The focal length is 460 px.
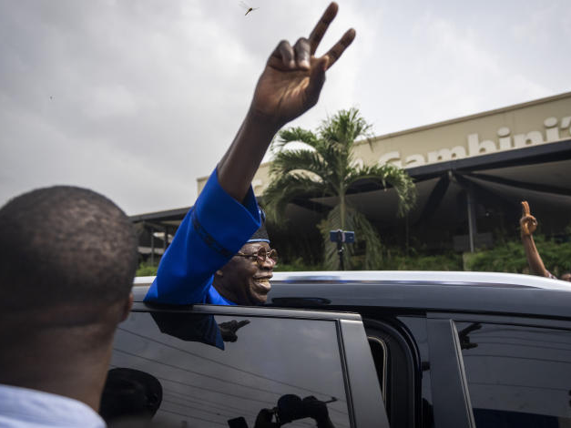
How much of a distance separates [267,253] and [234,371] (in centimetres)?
107

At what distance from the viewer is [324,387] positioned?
125 cm

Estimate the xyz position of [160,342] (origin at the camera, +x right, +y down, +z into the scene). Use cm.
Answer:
(-38, 39, 140)

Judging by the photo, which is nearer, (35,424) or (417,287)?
(35,424)

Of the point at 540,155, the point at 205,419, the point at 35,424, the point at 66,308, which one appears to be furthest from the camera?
the point at 540,155

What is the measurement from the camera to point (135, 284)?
79.4 inches

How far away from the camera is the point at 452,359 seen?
1338 mm

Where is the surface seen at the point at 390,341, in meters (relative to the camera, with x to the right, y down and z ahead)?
(0.34, 0.41, 1.48)

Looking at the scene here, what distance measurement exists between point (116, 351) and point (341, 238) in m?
2.22

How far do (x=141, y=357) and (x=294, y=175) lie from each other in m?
9.44

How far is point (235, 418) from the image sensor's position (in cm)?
122

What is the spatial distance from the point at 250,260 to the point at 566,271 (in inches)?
316

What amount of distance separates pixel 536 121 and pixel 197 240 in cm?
1438

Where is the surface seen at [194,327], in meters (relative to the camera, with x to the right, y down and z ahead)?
(-0.28, 0.35, 1.43)

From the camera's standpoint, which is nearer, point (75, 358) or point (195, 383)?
point (75, 358)

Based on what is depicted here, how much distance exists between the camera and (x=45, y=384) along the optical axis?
28.1 inches

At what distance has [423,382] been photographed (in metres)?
1.36

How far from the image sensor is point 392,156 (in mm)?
14911

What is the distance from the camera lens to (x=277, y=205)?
10.3m

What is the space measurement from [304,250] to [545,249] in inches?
280

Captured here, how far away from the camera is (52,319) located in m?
0.74

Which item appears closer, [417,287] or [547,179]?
[417,287]

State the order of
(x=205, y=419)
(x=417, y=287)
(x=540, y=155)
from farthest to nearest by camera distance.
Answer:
(x=540, y=155)
(x=417, y=287)
(x=205, y=419)
